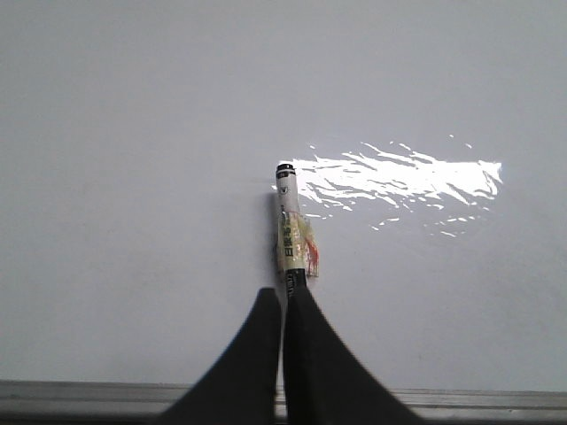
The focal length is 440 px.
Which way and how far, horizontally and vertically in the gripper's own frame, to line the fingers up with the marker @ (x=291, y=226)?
Right by 8 millimeters and down by 57 millimeters

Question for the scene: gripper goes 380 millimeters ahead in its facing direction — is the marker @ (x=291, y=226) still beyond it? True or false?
False

